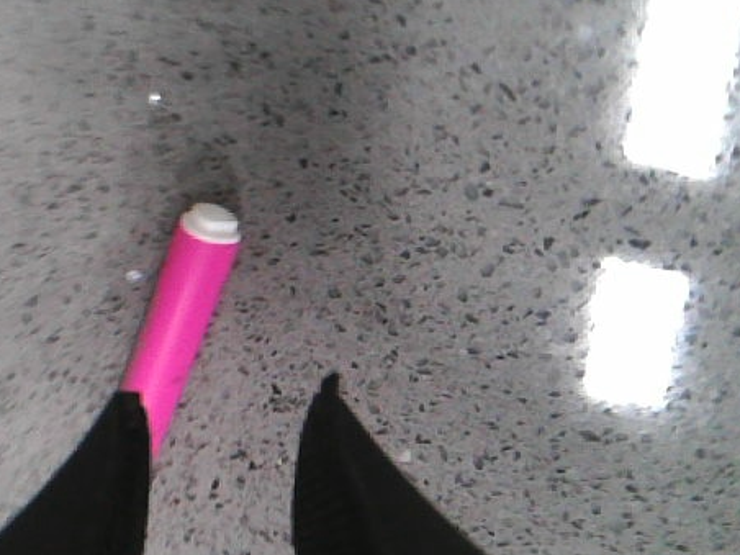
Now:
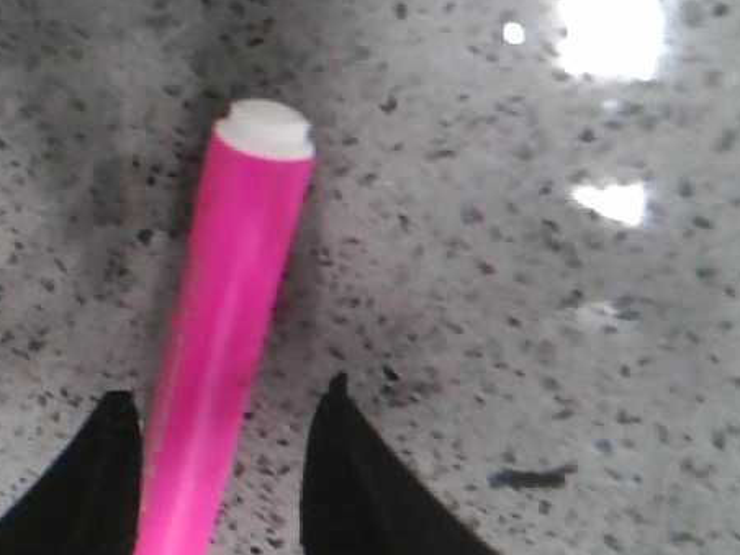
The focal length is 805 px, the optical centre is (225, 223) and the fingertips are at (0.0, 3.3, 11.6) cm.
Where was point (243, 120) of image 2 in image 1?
[198, 216]
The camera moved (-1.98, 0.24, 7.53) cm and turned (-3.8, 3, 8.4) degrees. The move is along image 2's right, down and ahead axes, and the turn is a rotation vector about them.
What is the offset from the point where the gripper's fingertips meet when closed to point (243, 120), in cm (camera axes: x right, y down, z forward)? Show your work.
Match in image 1: (198, 216)
Lens distortion: small
Corrected for the turn = (198, 216) rotated by (3.8, -3, -8.4) degrees = (151, 170)
Parallax in x = 151 - 243 = -92 px
Pixels from centre = 151 - 225 = -74 px
Depth = (focal length * move right - pixels from centre * move ahead) / parallax = (805 * (-1.98) - (-74) * 7.53) / (-92) = (-1593.9 - (-557.22)) / (-92) = -1036.68 / (-92) = 11.3 cm
Right of the camera = (x - centre x) * depth / focal length = (243 - 225) * 11.3 / 805 = 0.3 cm
Down from the camera = (y - centre y) * depth / focal length = (120 - 223) * 11.3 / 805 = -1.4 cm
From the fingertips = (right, down, depth) - fingertips = (0.3, -1.4, 11.3) - (0.0, 3.3, 11.6) = (0.3, -4.7, -0.3) cm
Would closing now pinch that exact spot? no
